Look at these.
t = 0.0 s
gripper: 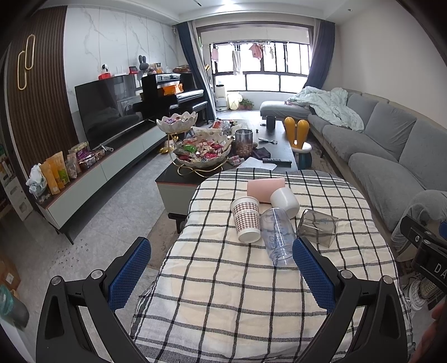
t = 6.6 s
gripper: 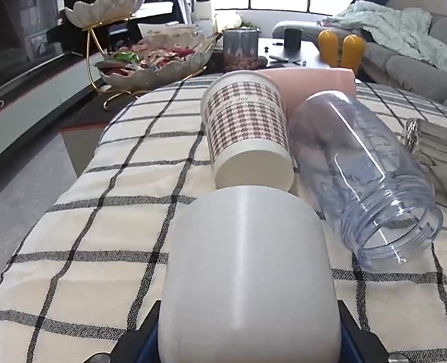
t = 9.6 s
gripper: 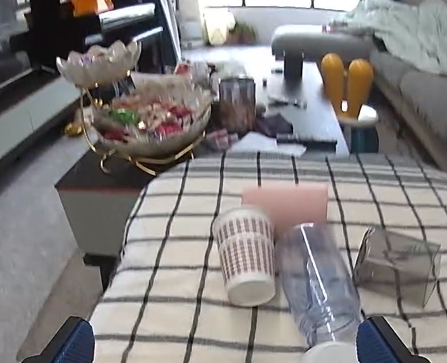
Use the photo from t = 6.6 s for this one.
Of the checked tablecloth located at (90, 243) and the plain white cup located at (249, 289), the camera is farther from the checked tablecloth.
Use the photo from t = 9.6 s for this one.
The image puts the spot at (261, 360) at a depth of 0.294 meters.
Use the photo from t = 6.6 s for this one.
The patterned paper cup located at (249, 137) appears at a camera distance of 0.168 meters.
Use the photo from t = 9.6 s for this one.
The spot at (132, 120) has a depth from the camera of 0.777 meters.
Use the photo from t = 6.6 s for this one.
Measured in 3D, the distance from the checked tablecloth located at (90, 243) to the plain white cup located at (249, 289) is 0.133 meters.
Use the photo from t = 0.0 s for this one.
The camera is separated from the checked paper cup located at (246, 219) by 0.363 meters.
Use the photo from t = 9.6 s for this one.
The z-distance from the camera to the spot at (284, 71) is 1.465 meters.
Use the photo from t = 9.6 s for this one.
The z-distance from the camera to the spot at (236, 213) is 0.381 meters.
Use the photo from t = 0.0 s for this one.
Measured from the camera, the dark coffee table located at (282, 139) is 1.146 meters away.
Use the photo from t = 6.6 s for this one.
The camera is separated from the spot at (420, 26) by 1.722 meters.
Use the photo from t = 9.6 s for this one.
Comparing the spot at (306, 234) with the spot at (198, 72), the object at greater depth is the spot at (198, 72).
